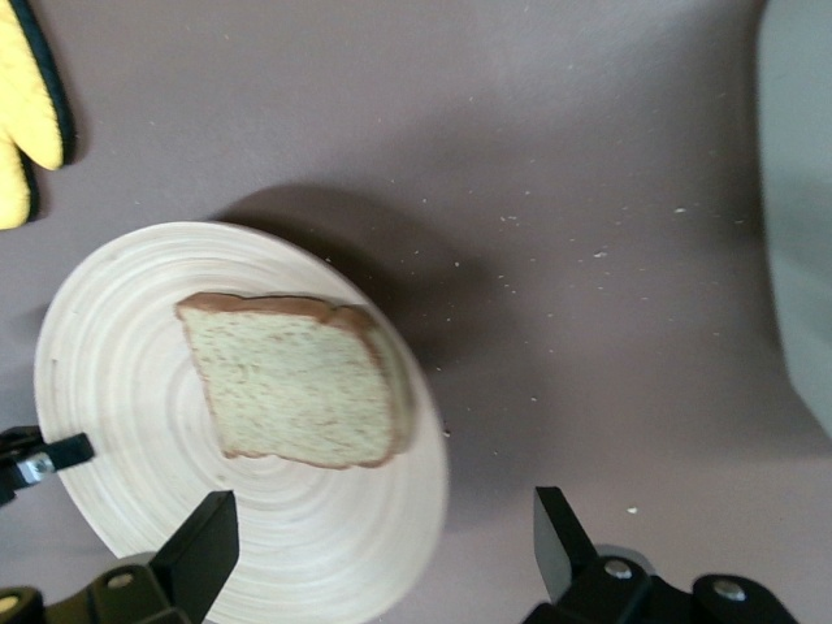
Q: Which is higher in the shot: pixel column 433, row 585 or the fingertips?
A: the fingertips
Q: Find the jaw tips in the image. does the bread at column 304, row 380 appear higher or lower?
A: higher
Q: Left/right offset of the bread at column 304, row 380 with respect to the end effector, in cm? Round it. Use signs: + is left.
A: +6
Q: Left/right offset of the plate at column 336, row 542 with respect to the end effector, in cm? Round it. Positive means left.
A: +5
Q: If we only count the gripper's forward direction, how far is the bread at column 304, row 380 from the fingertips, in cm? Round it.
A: 13
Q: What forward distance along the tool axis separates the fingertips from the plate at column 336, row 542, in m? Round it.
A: 0.18
